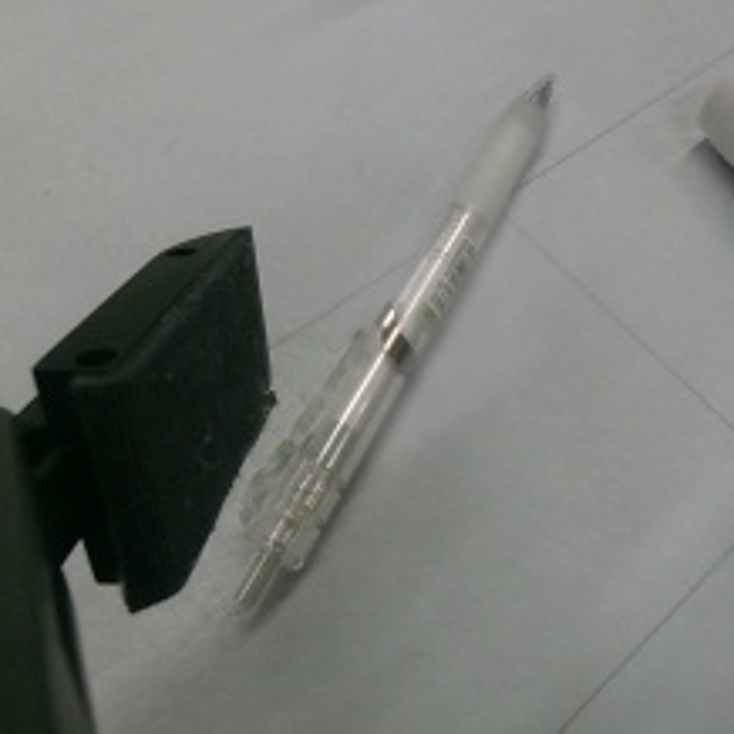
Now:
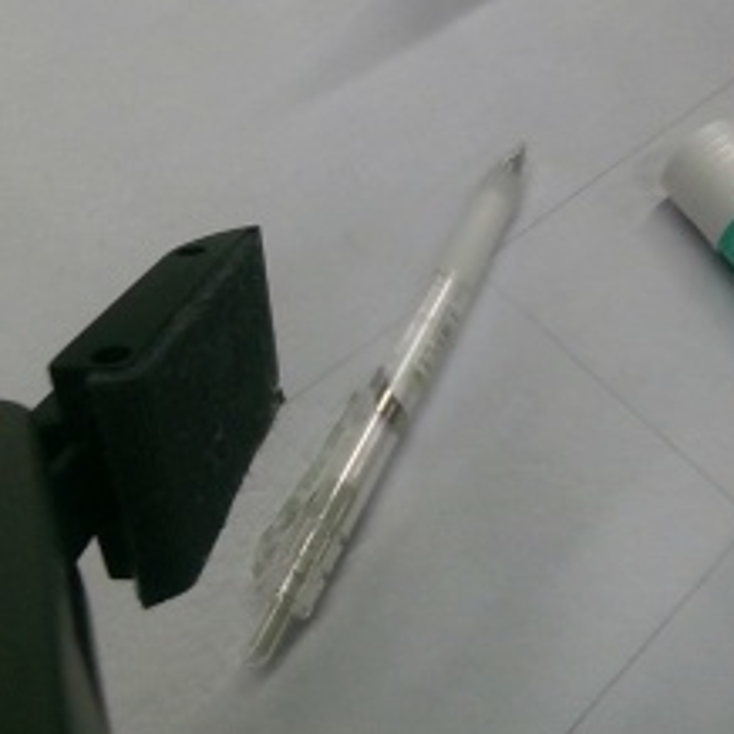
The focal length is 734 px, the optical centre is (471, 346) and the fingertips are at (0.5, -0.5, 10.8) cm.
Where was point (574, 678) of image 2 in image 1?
[590, 646]
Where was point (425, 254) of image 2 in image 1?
[441, 188]
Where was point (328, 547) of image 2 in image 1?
[324, 494]
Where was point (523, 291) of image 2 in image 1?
[545, 230]
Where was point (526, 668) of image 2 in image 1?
[539, 633]
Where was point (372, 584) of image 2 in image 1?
[371, 536]
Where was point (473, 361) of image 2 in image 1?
[489, 301]
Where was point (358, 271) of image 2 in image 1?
[368, 203]
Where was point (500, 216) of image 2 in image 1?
[523, 151]
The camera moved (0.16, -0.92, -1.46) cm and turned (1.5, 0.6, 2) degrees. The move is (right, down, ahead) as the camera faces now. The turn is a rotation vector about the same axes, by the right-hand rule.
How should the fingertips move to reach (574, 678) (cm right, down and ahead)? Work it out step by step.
In image 1: (590, 646)
Lens distortion: small
With the camera's turn undone = (590, 646) rotated by (-1.5, -0.6, -2) degrees = (594, 664)
Shift in x = 594 - 574 = 20 px
Pixels from centre = 594 - 471 = 123 px
Depth = (focal length × move right - pixels from centre × move ahead) / shift = (734 × 0.16 - 123 × (-1.46)) / 20 = (117.44 - (-179.58)) / 20 = 297.02 / 20 = 14.9 cm
Right of the camera = (x - centre x) × depth / focal length = (574 - 471) × 14.9 / 734 = 2.1 cm
Down from the camera = (y - centre y) × depth / focal length = (678 - 346) × 14.9 / 734 = 6.7 cm
From the fingertips = (right, down, depth) - fingertips = (2.1, 6.7, 14.9) - (0.5, -0.5, 10.8) = (1.6, 7.2, 4.1) cm
Between the fingers? no
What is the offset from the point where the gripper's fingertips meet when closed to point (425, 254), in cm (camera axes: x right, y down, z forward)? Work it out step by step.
In image 1: (441, 188)
Lens distortion: small
With the camera's turn undone = (441, 188) rotated by (-1.5, -0.6, -2) degrees = (428, 209)
Shift in y = 209 - 254 = -45 px
Pixels from centre = 209 - 346 = -137 px
Depth = (focal length × move down - pixels from centre × move ahead) / shift = (734 × (-0.92) - (-137) × (-1.46)) / (-45) = (-675.28 - 200.02) / (-45) = -875.3 / (-45) = 19.5 cm
Right of the camera = (x - centre x) × depth / focal length = (425 - 471) × 19.5 / 734 = -1.2 cm
Down from the camera = (y - centre y) × depth / focal length = (254 - 346) × 19.5 / 734 = -2.4 cm
From the fingertips = (right, down, depth) - fingertips = (-1.2, -2.4, 19.5) - (0.5, -0.5, 10.8) = (-1.7, -1.9, 8.7) cm
Between the fingers? no
